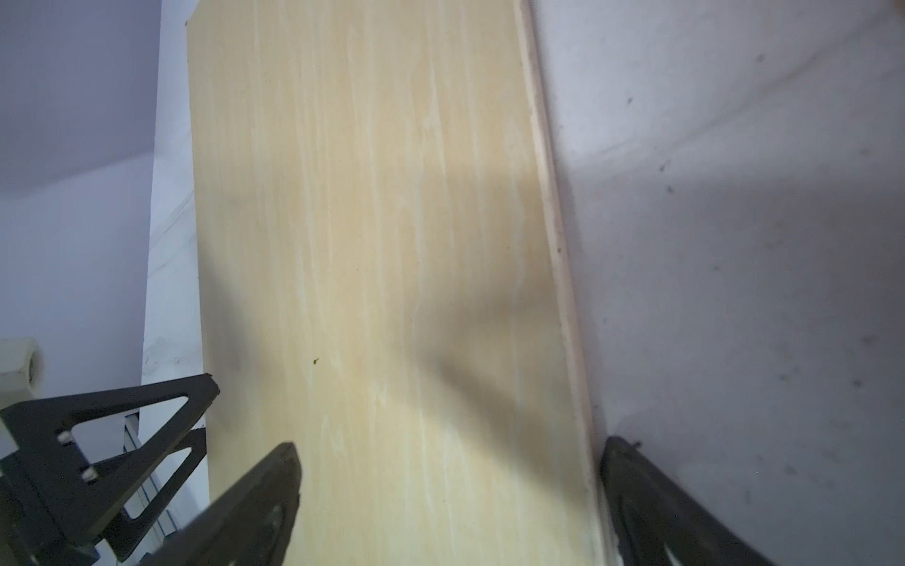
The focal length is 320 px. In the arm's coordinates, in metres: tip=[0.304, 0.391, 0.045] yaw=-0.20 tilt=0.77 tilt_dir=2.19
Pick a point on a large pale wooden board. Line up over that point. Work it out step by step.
Large pale wooden board: at (388, 313)
Going straight down, the gripper lands at: (492, 426)
Error right in the image ≈ -0.052 m
Error up in the image ≈ 0.037 m
Image right, in the arm's axes = (cos(yaw), sin(yaw)) = (cos(-0.20), sin(-0.20)) = (0.980, -0.199)
Image up, in the arm's axes = (-sin(yaw), cos(yaw)) = (0.199, 0.980)
Move = error right × image right + error up × image up = -0.052 × (0.980, -0.199) + 0.037 × (0.199, 0.980) = (-0.044, 0.047) m
Target = tip + move = (0.304, 0.391) + (-0.044, 0.047) = (0.260, 0.438) m
Length of the move = √((-0.044)² + 0.047²) = 0.064 m
Lined up already (within 0.02 m)? 0.064 ≥ 0.02, so no
